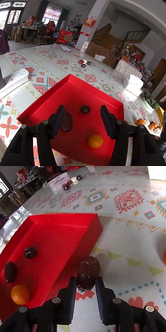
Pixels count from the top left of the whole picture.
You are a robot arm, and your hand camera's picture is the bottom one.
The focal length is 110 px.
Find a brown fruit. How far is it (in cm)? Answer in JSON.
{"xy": [88, 273], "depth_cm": 11.6}
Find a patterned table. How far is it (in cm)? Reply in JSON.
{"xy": [140, 213], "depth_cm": 17.7}
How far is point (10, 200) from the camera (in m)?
3.62
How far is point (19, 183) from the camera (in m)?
3.20
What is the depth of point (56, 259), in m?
0.19
